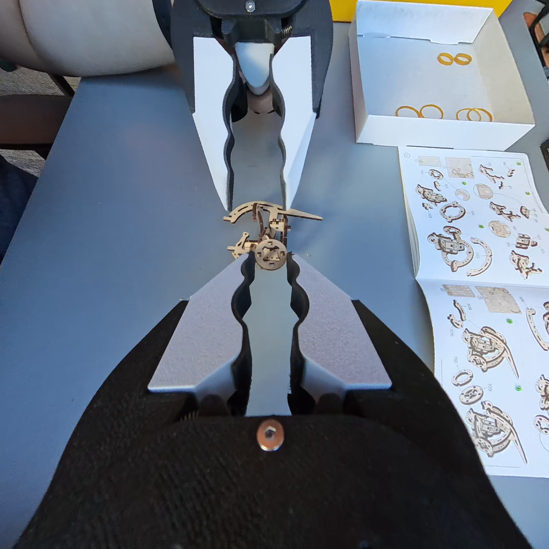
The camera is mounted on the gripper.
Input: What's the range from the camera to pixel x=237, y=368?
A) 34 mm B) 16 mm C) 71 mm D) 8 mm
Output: C) 71 mm
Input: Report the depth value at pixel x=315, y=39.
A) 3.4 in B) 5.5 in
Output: B) 5.5 in
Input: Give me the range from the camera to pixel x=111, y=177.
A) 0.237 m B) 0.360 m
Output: A) 0.237 m
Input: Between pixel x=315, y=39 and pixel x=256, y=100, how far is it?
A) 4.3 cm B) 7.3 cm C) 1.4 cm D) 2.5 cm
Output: B) 7.3 cm
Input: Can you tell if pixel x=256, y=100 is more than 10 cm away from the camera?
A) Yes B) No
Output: A) Yes
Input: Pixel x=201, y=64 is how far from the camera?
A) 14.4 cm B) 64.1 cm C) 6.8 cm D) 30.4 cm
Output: A) 14.4 cm
